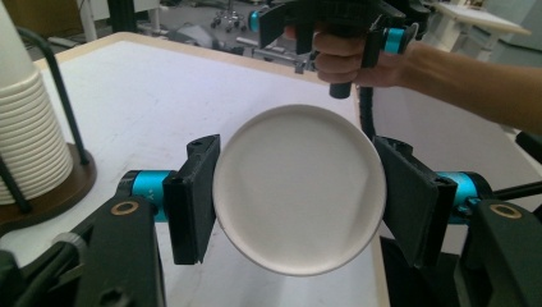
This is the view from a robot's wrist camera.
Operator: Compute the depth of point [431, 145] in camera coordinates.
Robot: 1.719 m
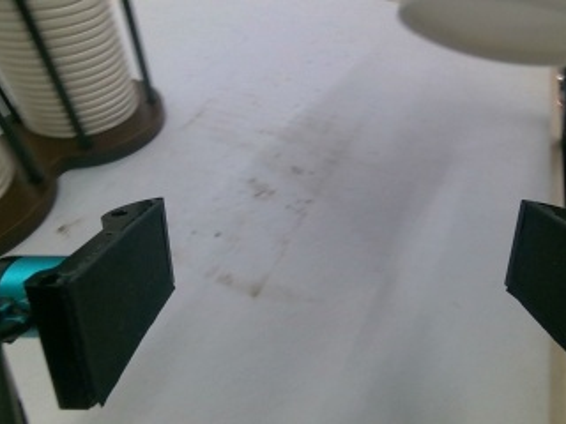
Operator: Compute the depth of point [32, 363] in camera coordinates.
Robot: 0.172 m
